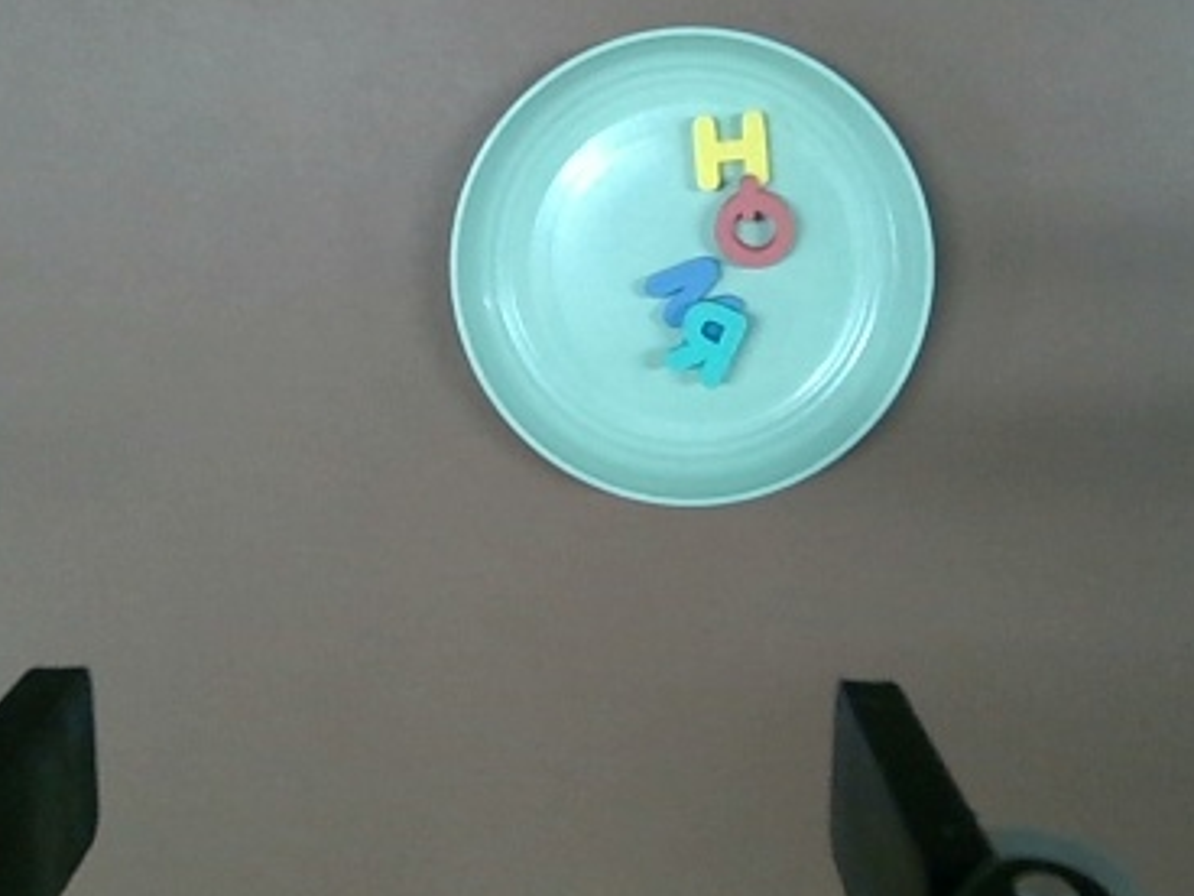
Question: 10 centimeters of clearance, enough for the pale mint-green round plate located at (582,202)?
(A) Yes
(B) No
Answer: B

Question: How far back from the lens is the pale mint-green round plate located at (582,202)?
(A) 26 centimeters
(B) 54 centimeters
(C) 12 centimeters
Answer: B

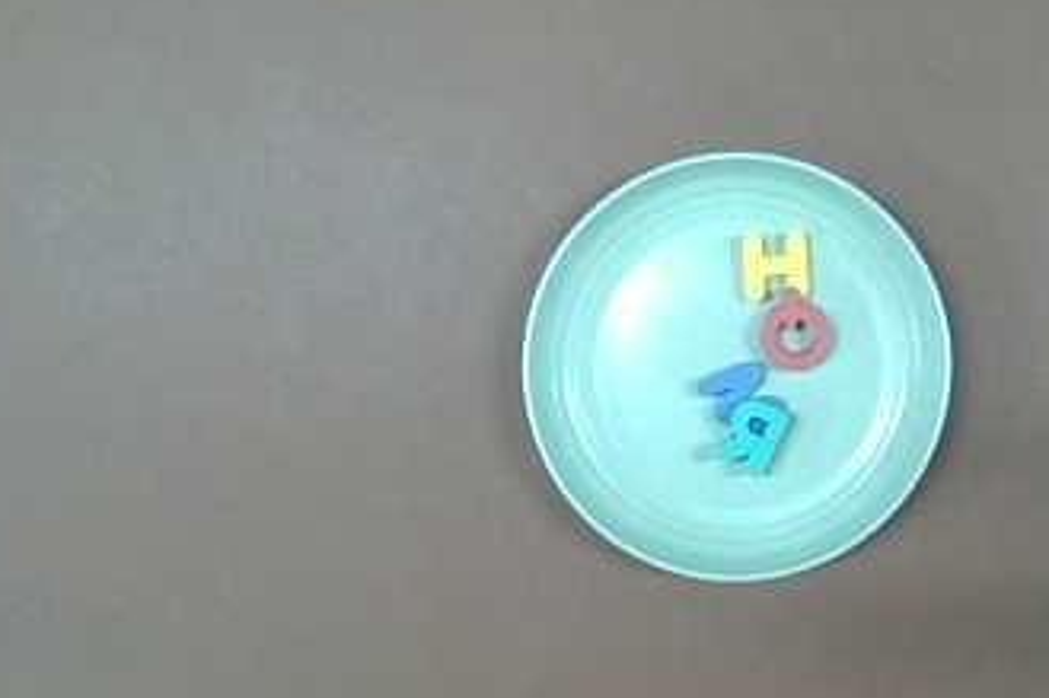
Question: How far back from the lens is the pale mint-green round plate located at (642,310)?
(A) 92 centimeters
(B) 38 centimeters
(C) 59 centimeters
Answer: C

